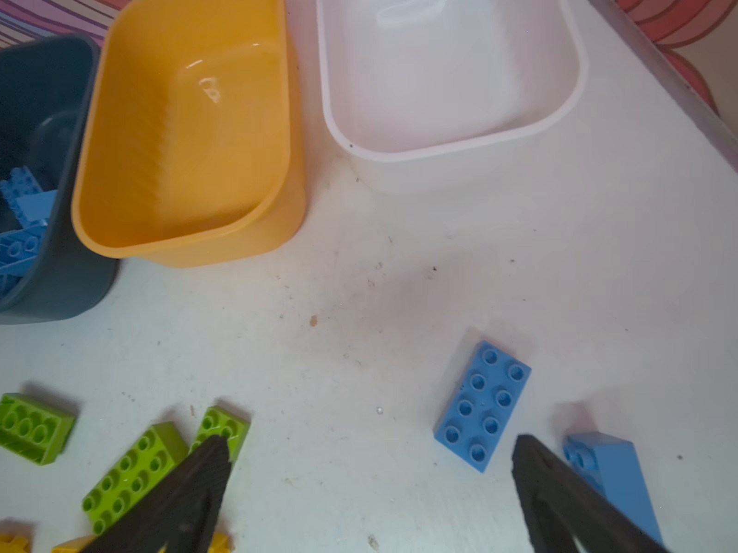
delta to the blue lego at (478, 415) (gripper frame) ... 68 mm right, 65 mm down, 67 mm forward
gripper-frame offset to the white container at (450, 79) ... 78 mm right, 109 mm up, 254 mm forward
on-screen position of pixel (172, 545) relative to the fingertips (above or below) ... below
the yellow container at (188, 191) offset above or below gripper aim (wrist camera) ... 25 mm up
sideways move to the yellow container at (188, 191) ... 159 mm left
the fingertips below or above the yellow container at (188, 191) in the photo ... below
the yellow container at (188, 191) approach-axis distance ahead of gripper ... 226 mm
